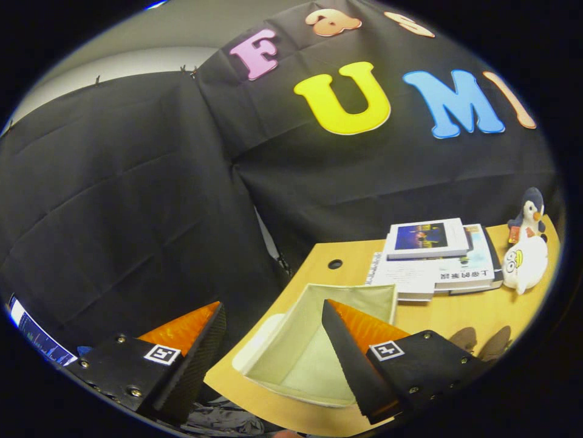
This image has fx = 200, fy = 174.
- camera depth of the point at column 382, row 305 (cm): 32
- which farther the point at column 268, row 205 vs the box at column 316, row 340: point at column 268, row 205
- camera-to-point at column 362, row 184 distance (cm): 75
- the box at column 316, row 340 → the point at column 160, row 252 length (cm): 63
